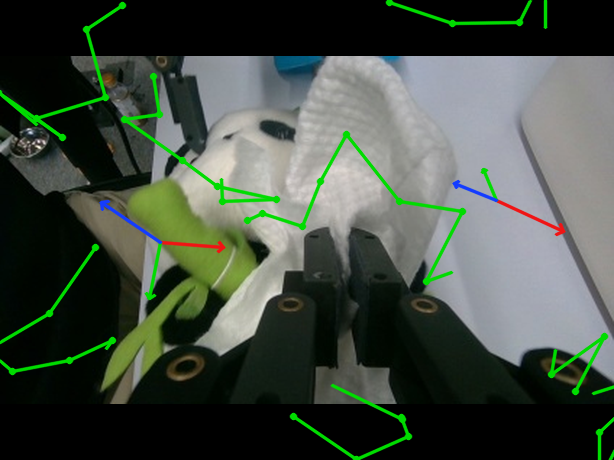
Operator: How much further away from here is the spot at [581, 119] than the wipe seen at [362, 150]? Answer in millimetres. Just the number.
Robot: 75
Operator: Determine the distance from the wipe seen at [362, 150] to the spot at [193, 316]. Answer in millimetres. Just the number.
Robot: 96
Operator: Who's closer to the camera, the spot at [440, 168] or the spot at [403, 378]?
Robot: spot at [403, 378]
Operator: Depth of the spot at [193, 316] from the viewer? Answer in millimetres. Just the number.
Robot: 124
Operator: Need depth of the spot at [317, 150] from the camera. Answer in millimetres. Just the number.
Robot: 135
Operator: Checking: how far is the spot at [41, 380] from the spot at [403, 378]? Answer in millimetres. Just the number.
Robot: 331
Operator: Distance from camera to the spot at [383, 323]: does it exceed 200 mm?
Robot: no
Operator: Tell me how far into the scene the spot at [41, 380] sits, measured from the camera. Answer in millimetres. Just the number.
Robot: 267
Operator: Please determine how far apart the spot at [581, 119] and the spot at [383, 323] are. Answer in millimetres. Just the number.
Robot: 231
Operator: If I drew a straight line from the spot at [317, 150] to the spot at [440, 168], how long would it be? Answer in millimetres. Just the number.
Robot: 52
